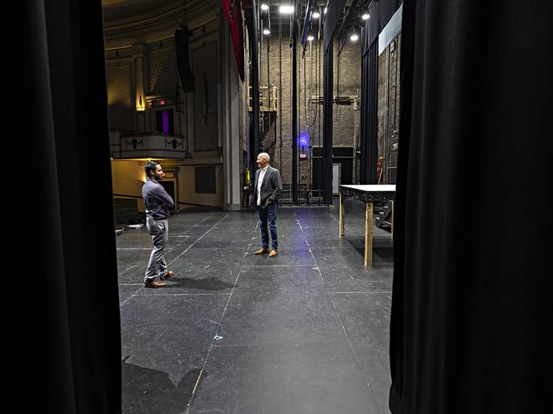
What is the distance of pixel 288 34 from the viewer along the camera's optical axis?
1829 cm

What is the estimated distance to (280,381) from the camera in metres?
2.26

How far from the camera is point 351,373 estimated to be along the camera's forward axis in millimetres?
2354

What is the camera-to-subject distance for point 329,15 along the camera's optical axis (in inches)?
411

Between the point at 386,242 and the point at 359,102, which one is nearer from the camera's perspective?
the point at 386,242

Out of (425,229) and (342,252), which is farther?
(342,252)

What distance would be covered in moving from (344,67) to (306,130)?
427cm

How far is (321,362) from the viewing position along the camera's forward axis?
2.50m

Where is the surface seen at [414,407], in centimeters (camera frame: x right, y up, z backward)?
(54, -79, -129)

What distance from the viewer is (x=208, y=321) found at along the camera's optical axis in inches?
128

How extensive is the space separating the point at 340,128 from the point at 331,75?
586 centimetres

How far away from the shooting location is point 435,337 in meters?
1.14

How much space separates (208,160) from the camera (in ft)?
49.6

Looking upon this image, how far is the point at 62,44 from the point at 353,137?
1916cm

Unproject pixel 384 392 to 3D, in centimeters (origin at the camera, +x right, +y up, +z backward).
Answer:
(71, -122, -215)

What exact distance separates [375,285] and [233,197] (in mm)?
9743

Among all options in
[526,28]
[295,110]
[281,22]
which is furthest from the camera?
[281,22]

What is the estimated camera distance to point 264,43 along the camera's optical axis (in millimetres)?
17985

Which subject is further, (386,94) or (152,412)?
(386,94)

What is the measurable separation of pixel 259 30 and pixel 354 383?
16764 millimetres

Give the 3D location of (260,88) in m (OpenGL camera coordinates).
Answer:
(-0.90, 6.59, -18.14)

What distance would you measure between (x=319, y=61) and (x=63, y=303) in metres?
19.2

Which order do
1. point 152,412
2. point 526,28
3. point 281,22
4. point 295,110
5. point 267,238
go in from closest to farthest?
point 526,28
point 152,412
point 267,238
point 295,110
point 281,22
